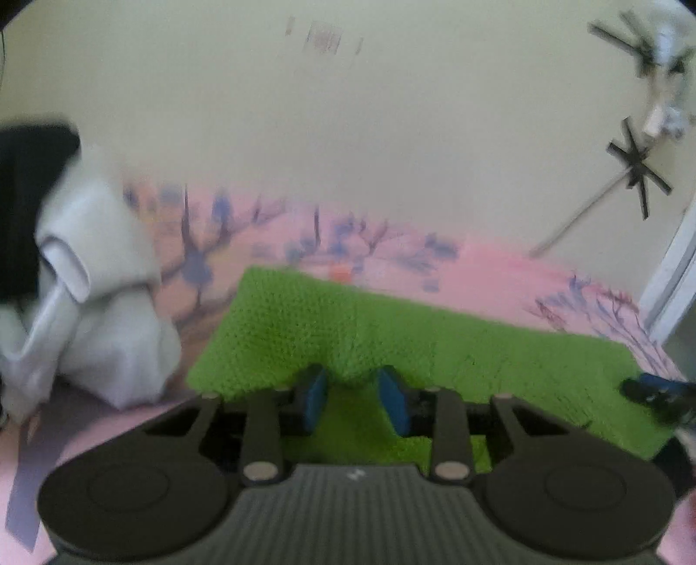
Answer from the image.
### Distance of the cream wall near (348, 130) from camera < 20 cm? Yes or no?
No

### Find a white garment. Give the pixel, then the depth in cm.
(100, 304), 13.5 cm

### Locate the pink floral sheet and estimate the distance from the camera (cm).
(500, 270), 44.1 cm

